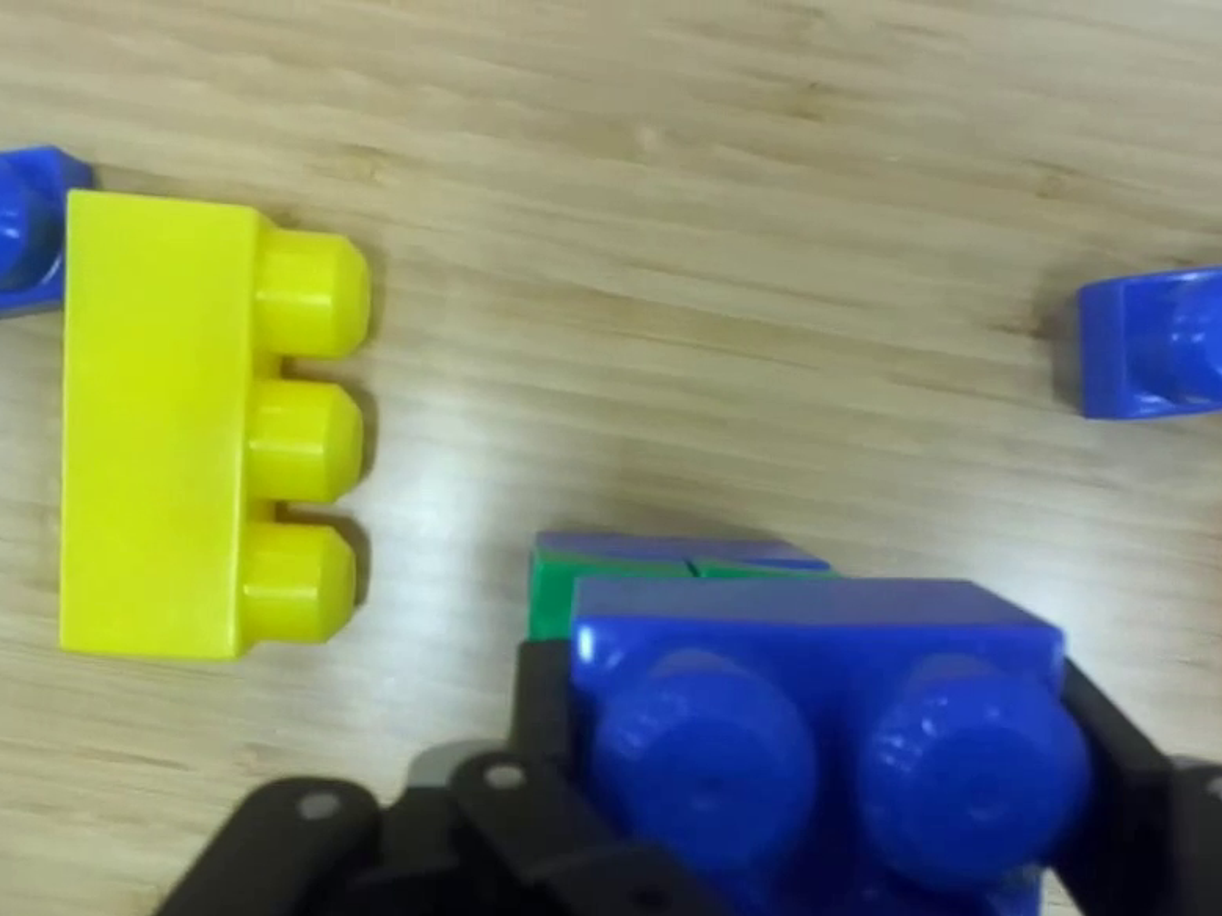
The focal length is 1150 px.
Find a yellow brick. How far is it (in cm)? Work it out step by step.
Pixel: (209, 292)
Opposite edges: (203, 657), (219, 204)
Span in pixels = sqrt((219 - 203)^2 + (657 - 204)^2) = 453 px
True span: about 9.6 cm
Distance from the camera = focal length * true span / span in pixels = 1150 * 9.6 / 453 = 24.4 cm
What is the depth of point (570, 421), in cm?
27.6
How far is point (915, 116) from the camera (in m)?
0.266
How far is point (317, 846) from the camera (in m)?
0.107
